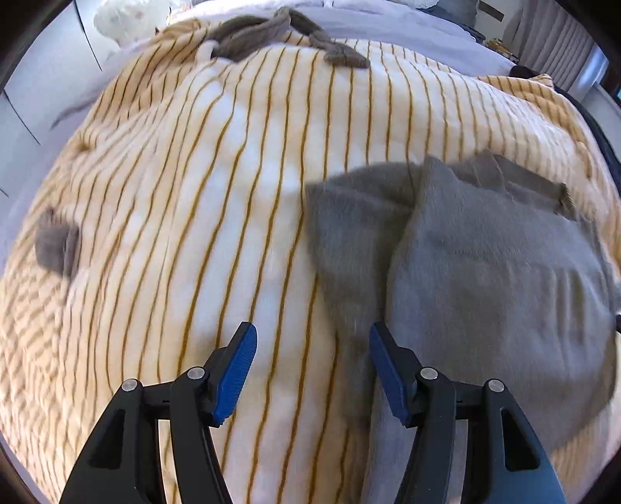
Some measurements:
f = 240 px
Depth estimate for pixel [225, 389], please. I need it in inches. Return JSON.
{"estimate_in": 2.8}

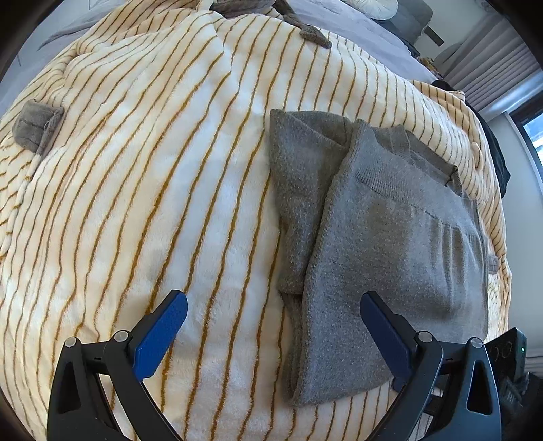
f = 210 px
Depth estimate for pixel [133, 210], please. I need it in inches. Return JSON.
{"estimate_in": 5.7}

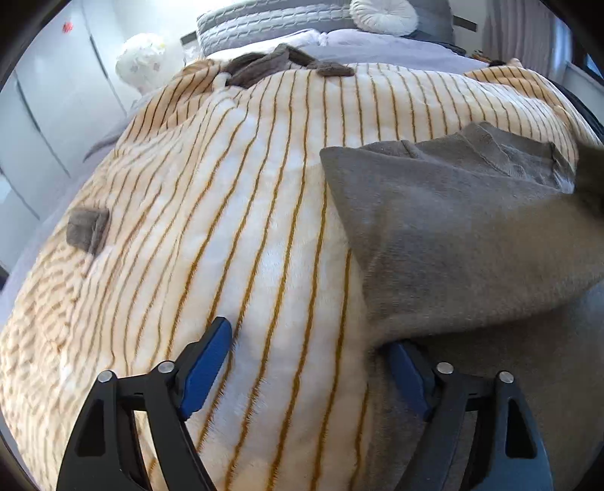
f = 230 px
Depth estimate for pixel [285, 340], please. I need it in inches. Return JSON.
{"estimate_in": 4.2}

